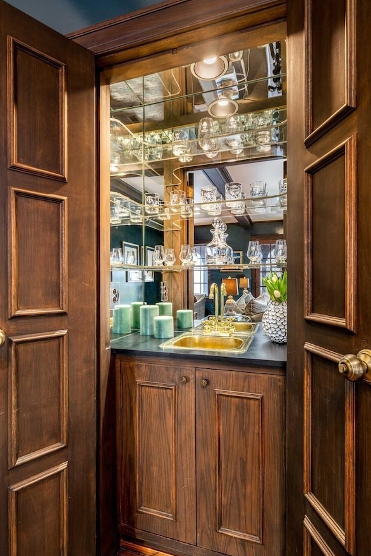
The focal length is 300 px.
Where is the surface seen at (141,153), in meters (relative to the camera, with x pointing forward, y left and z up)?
(2.26, 0.32, 0.92)

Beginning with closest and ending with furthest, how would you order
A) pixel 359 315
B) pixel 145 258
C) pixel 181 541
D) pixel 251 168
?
1. pixel 359 315
2. pixel 181 541
3. pixel 145 258
4. pixel 251 168

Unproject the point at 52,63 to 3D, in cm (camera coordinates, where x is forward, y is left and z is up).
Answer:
(116, 49, 80)

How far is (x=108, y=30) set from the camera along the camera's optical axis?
1.27 meters

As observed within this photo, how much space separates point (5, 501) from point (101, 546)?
2.04 ft

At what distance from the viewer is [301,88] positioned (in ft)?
3.20

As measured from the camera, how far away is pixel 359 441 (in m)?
0.67

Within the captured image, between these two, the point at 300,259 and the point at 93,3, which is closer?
the point at 300,259

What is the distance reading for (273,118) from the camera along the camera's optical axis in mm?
1960

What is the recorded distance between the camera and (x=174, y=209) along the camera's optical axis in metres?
2.24

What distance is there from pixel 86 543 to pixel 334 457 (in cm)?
112

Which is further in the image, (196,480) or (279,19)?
(196,480)

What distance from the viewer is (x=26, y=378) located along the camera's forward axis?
3.52 feet

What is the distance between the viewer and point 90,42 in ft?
4.27

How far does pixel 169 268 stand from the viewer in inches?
82.6

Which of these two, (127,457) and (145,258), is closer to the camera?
(127,457)

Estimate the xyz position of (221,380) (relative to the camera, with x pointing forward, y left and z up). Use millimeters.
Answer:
(1362, -165, -469)

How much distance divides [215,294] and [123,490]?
122 centimetres

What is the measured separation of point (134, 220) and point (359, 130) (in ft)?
5.63

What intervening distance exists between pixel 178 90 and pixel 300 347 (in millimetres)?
2189

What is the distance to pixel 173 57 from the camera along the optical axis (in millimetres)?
1306

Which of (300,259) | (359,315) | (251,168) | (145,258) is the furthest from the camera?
(251,168)

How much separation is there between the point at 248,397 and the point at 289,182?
90cm
